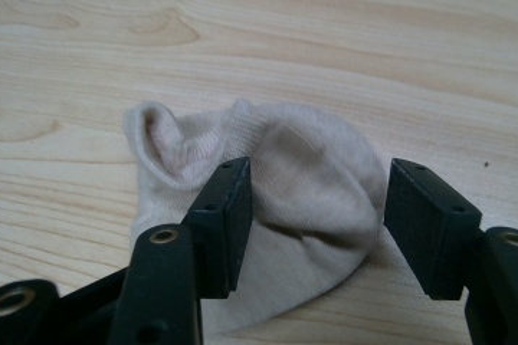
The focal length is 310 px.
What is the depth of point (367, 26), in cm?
15.1
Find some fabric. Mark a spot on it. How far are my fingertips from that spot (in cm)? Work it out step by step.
Where the fingertips would meet: at (318, 196), depth ≈ 11.2 cm
Fabric: at (291, 246), depth ≈ 9.3 cm
Ahead = object depth − fingertip depth = 9.3 − 11.2 = -1.9 cm
Right of the fingertips ≈ -1.0 cm
Down from the fingertips ≈ 1.4 cm
Straight-line distance = √(ahead² + right² + down²) = √((-1.9)² + (-1.0)² + 1.4²) = 2.6 cm
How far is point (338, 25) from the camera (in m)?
0.15
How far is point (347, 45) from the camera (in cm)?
14.8
